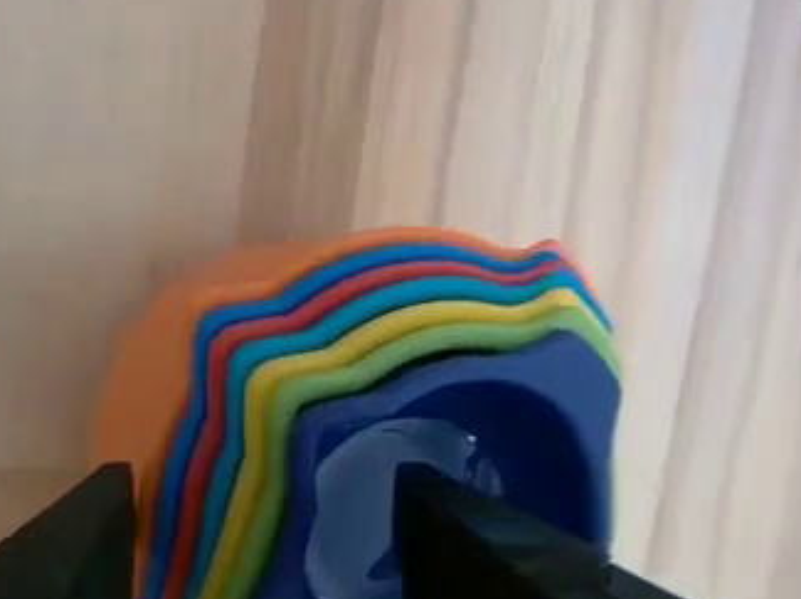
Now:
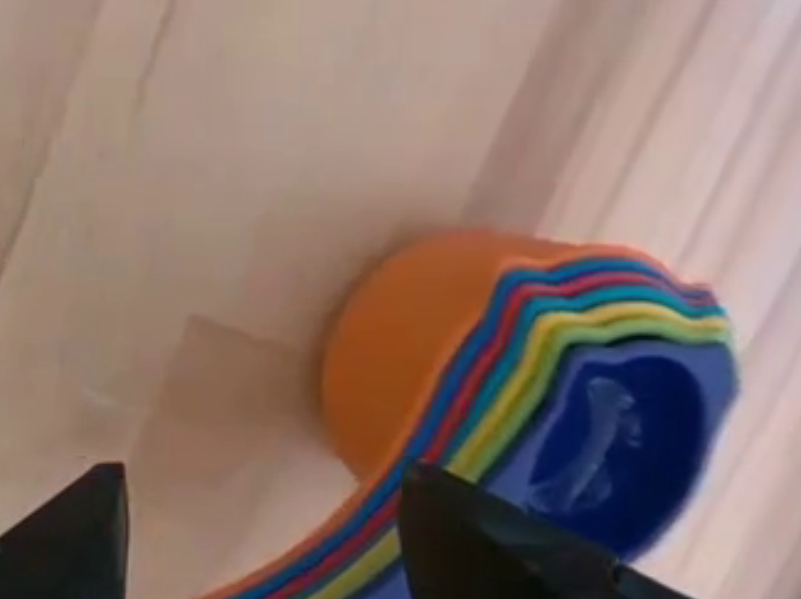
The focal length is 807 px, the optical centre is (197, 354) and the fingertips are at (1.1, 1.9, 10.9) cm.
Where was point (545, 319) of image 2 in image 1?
[262, 375]
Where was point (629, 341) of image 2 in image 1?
[406, 372]
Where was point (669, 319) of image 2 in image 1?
[475, 317]
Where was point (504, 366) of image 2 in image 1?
[225, 457]
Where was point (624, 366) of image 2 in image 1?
[407, 410]
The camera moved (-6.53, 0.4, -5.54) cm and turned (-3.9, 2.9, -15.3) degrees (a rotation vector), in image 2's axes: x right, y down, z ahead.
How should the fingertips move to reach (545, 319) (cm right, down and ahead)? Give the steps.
In image 1: (262, 375)
Lens distortion: small
Corrected for the turn = (262, 375) rotated by (3.9, -2.9, 15.3) degrees = (221, 332)
Disparity in x = 221 − 545 = -324 px
Pixels from centre = 221 − 197 = 24 px
Depth = (focal length × move right − pixels from centre × move ahead) / disparity = (807 × (-6.53) − 24 × (-5.54)) / (-324) = (-5269.71 − (-132.96)) / (-324) = -5136.75 / (-324) = 15.9 cm
Right of the camera = (x − centre x) × depth / focal length = (545 − 197) × 15.9 / 807 = 6.9 cm
Down from the camera = (y − centre y) × depth / focal length = (319 − 354) × 15.9 / 807 = -0.7 cm
From the fingertips = (right, down, depth) − fingertips = (6.9, -0.7, 15.9) − (1.1, 1.9, 10.9) = (5.8, -2.6, 5.0) cm
If I closed now, would that point be between the fingertips? no
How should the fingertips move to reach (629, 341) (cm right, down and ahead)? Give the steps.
In image 1: (406, 372)
Lens distortion: small
Corrected for the turn = (406, 372) rotated by (3.9, -2.9, 15.3) degrees = (358, 366)
Disparity in x = 358 − 629 = -271 px
Pixels from centre = 358 − 197 = 161 px
Depth = (focal length × move right − pixels from centre × move ahead) / disparity = (807 × (-6.53) − 161 × (-5.54)) / (-271) = (-5269.71 − (-891.94)) / (-271) = -4377.77 / (-271) = 16.2 cm
Right of the camera = (x − centre x) × depth / focal length = (629 − 197) × 16.2 / 807 = 8.7 cm
Down from the camera = (y − centre y) × depth / focal length = (341 − 354) × 16.2 / 807 = -0.3 cm
From the fingertips = (right, down, depth) − fingertips = (8.7, -0.3, 16.2) − (1.1, 1.9, 10.9) = (7.6, -2.2, 5.3) cm
If I closed now, would that point be between the fingertips? no
